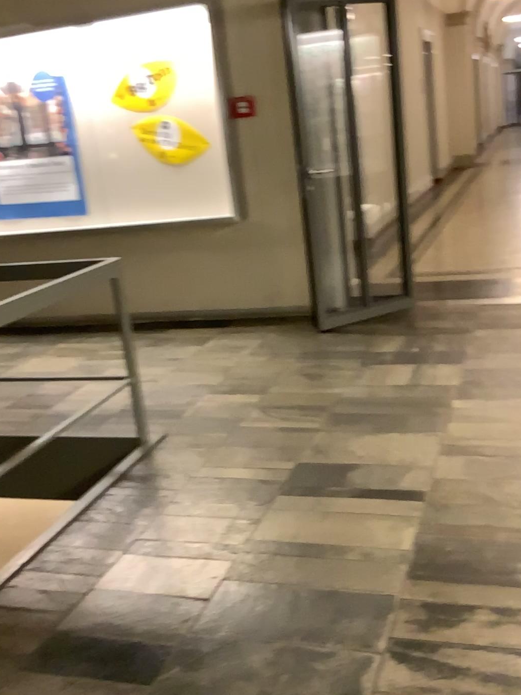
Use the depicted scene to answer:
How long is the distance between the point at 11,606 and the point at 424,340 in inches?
120

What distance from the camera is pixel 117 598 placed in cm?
260

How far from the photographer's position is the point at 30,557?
115 inches

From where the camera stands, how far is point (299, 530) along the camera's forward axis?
2.90 meters

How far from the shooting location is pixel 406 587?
8.12 feet

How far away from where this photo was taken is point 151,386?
15.4ft

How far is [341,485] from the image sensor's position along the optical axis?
3.21m

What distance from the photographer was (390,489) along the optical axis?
3.12m

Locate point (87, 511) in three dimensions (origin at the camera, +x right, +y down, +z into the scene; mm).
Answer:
(-676, 643, 3200)

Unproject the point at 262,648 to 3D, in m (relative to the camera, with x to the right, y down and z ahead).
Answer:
(0.00, 0.84, 2.28)

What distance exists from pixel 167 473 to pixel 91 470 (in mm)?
658

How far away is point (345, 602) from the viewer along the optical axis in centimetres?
244

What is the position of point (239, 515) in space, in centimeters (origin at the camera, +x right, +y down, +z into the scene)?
(-8, 63, 306)

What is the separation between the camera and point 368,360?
4718 millimetres
